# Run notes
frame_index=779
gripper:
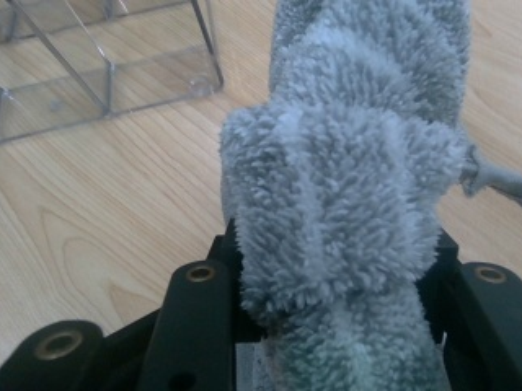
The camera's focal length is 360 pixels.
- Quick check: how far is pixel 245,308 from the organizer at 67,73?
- 26.9 cm
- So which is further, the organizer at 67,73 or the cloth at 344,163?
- the organizer
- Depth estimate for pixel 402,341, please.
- 6.8 cm
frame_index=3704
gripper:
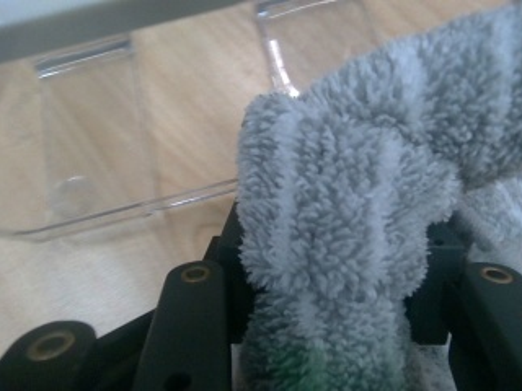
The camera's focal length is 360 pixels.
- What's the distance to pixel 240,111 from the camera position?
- 14.5 cm
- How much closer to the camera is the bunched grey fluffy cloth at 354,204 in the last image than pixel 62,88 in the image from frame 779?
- 19.9 cm
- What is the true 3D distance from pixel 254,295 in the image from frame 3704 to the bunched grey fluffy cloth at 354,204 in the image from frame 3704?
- 2.9 cm
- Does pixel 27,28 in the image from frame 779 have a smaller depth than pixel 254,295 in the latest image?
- no
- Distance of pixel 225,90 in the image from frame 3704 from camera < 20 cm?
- yes
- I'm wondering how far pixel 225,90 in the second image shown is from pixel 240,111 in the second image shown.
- 1.2 cm
